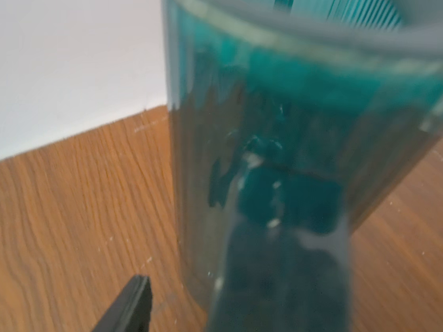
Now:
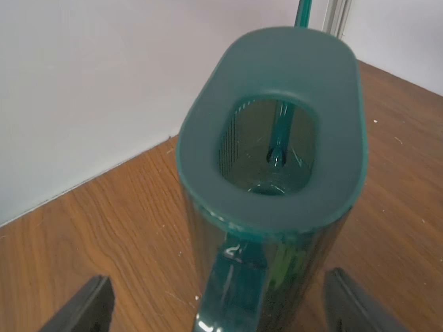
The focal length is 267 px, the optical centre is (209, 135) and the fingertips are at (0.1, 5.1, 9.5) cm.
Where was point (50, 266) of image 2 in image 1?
out of view
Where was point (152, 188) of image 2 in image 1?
[104, 179]
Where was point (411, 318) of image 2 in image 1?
out of view
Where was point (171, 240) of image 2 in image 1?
[119, 263]
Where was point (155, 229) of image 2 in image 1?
[97, 242]
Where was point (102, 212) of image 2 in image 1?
[24, 206]
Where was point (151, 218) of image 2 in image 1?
[95, 225]
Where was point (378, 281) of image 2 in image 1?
out of view
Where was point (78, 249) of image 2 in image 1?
out of view
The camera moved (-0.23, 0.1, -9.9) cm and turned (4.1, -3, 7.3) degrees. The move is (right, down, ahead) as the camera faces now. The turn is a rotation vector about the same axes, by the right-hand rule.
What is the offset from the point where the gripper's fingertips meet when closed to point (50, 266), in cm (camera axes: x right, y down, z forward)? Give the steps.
Same point in image 1: out of view, so can't triangulate
Depth ≈ 27.3 cm
Right of the camera ≈ -16.3 cm
Down from the camera ≈ 12.6 cm
Offset = (right, down, depth) − fingertips = (-16.3, 12.6, 27.3) − (0.1, 5.1, 9.5) = (-16.4, 7.5, 17.8) cm
Between the fingers? no
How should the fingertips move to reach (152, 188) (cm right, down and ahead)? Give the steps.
Same point in image 1: (104, 179)
Lens distortion: small
Without the rotation = (104, 179) rotated by (-4.1, 3, -7.3) degrees = (126, 210)
Disparity in x = 126 − 152 = -26 px
Pixels from centre = 126 − 209 = -83 px
Depth = (focal length × move right − pixels from centre × move ahead) / disparity = (267 × (-0.23) − (-83) × (-9.9)) / (-26) = (-61.41 − 821.7) / (-26) = -883.11 / (-26) = 34.0 cm
Right of the camera ≈ -7.3 cm
Down from the camera ≈ 6.4 cm
Offset = (right, down, depth) − fingertips = (-7.3, 6.4, 34.0) − (0.1, 5.1, 9.5) = (-7.4, 1.3, 24.5) cm
Between the fingers? no
